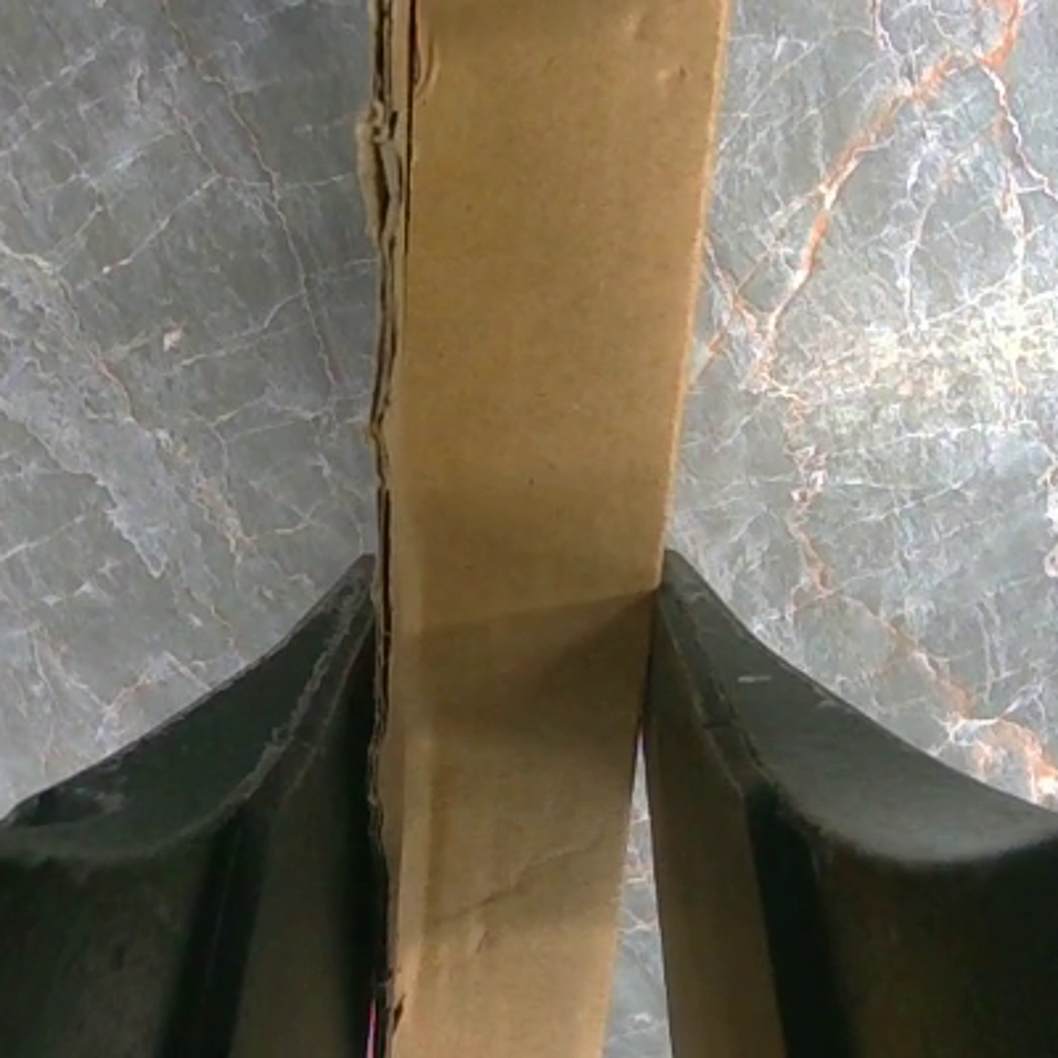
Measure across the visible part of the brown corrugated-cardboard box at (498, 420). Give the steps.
True size: about 3.0 cm
Endpoints: (378, 414), (676, 431)
Size in the image = sqrt((676 - 378)^2 + (431 - 414)^2) = 298 px
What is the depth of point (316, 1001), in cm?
8.1
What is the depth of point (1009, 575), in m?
0.261
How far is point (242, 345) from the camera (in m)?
0.257
